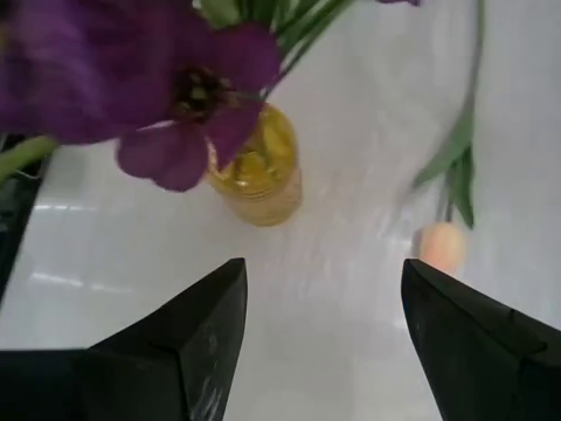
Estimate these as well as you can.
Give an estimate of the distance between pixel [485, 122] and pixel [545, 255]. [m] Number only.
0.117
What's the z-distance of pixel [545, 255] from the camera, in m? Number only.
0.281
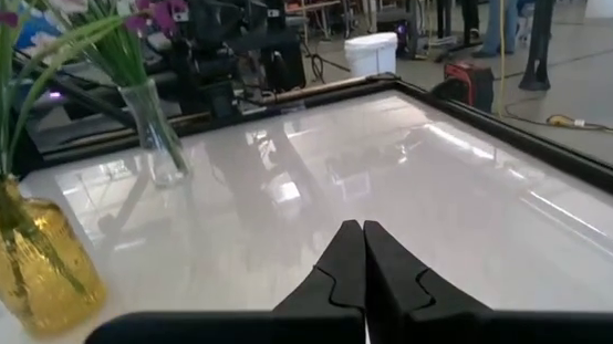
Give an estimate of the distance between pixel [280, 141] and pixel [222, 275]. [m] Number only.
0.331
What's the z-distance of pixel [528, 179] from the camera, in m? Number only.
0.413
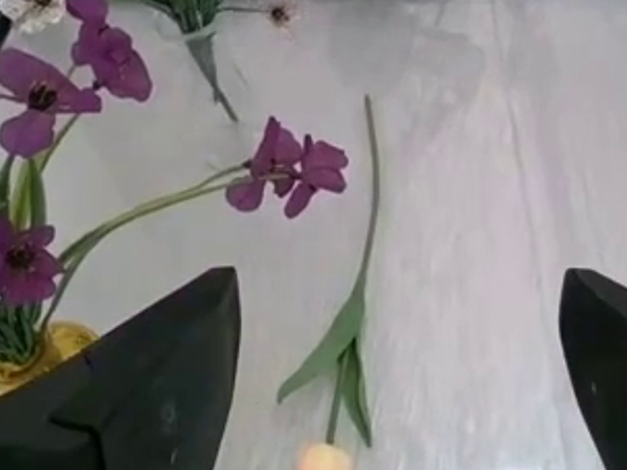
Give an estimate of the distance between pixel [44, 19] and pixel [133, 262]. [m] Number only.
0.269
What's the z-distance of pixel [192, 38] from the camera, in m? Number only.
0.428
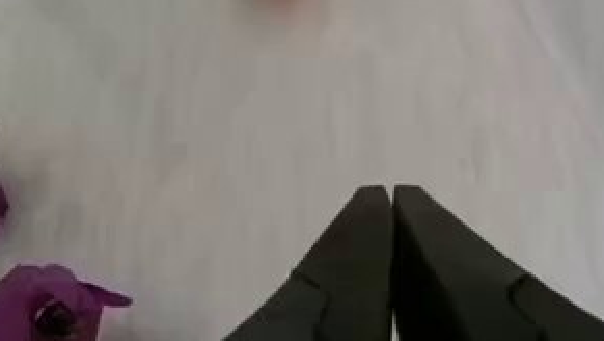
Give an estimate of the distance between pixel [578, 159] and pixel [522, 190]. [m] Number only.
0.015
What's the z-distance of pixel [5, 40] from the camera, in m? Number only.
0.251
